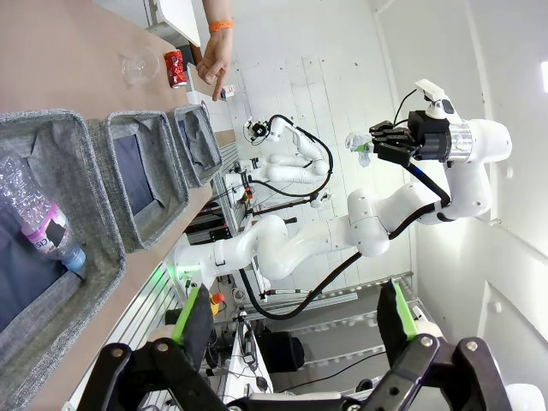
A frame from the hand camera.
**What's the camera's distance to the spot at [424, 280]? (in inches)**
Roughly 140.3 inches from the viewpoint.

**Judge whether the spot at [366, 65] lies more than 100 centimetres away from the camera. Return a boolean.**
True

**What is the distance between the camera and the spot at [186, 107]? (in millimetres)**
It's about 813 millimetres away.

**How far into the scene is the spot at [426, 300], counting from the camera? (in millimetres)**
The spot at [426, 300] sits about 3538 millimetres away.

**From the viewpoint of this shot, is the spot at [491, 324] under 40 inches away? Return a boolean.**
False

